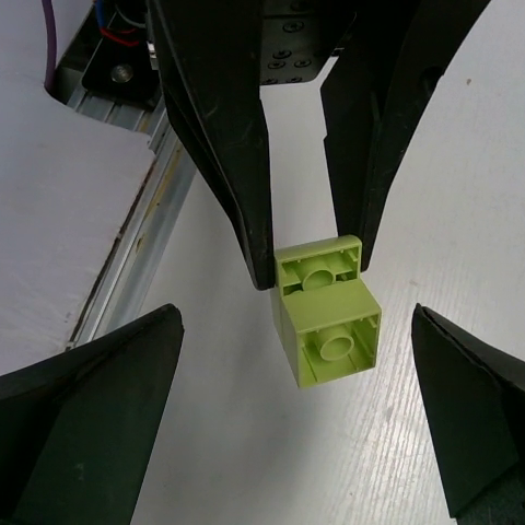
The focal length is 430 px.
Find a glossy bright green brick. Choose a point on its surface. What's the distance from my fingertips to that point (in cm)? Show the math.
Where the fingertips would meet: pixel (296, 316), depth ~ 14.9 cm
Glossy bright green brick: pixel (327, 314), depth ~ 15.0 cm
Ahead = object depth - fingertip depth = 15.0 - 14.9 = 0.1 cm
Right of the fingertips ~ 1.1 cm
Down from the fingertips ~ -0.1 cm
Total distance = sqrt(ahead**2 + right**2 + down**2) = sqrt(0.1**2 + 1.1**2 + (-0.1)**2) = 1.1 cm
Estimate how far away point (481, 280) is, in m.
0.345
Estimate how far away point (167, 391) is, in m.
0.134
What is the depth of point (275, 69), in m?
0.157
